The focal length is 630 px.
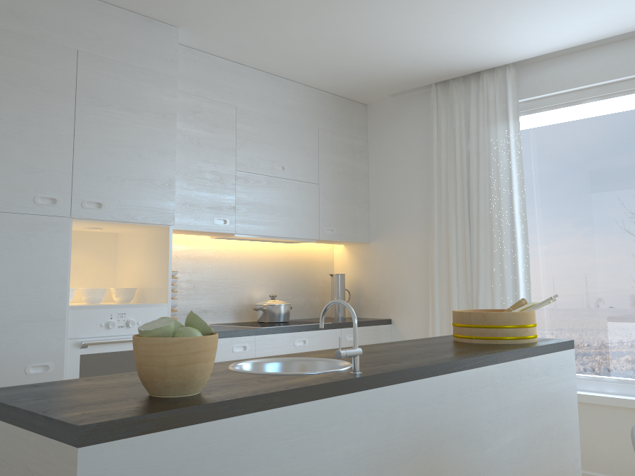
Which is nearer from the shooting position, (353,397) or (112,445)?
(112,445)

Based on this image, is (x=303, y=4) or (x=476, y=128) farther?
(x=476, y=128)

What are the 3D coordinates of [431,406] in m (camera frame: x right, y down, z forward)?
(0.37, 0.54, 2.05)

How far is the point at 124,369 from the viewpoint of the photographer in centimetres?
326

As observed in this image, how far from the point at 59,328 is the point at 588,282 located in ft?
10.2

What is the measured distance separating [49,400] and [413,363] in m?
1.13

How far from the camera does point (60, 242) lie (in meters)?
3.02

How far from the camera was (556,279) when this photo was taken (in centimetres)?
414

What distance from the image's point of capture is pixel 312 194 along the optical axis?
4633 millimetres

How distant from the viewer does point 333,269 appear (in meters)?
5.34

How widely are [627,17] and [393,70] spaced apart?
1.49 metres

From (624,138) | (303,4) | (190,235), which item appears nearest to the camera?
(303,4)

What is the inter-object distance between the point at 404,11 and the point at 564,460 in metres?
2.37

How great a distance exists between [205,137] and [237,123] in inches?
11.6

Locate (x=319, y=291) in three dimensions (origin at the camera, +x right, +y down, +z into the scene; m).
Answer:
(0.01, 0.44, 5.20)

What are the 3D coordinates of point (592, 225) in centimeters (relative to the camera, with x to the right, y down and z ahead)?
(175, -8, 400)

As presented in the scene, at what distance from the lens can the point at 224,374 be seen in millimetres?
1880

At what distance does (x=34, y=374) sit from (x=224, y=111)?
6.50ft

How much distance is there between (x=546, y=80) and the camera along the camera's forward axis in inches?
163

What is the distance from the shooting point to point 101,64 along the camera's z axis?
3.22 meters

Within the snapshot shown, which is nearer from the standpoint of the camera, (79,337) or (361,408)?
(361,408)

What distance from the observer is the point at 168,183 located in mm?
3488

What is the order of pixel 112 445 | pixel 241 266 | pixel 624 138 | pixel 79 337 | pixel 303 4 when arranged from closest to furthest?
1. pixel 112 445
2. pixel 79 337
3. pixel 303 4
4. pixel 624 138
5. pixel 241 266
